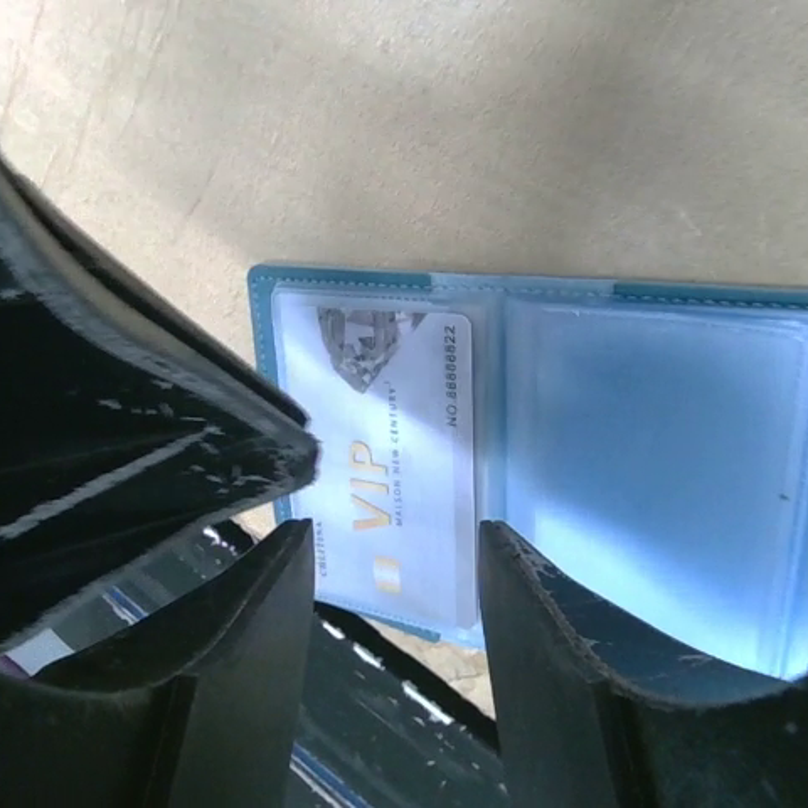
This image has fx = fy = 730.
If the robot turned its wrist camera as little as possible so that the card holder seen at column 685, row 455 ended up dead centre, would it turn left or right?
Right
Pulling the card holder seen at column 685, row 455 toward the side edge of the photo it's farthest from: left or right?
Left
